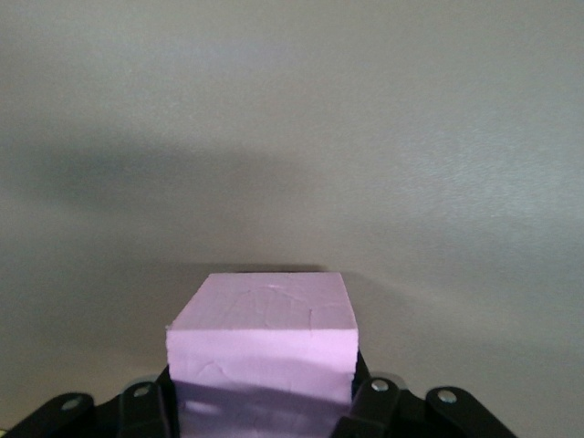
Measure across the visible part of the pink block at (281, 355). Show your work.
Real span ≈ 6.1 cm
Edges: (168, 355), (356, 355)
Span in the image = 356 − 168 = 188 px
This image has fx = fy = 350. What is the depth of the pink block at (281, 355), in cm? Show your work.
Distance = focal length × real span ÷ span in the image = 350 × 6.1 ÷ 188 = 11.4 cm
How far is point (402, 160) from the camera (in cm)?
17.7
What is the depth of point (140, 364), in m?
0.20
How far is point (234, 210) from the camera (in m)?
0.18
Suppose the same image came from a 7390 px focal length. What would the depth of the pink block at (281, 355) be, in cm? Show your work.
Distance = focal length × real span ÷ span in the image = 7390 × 6.1 ÷ 188 = 239.8 cm
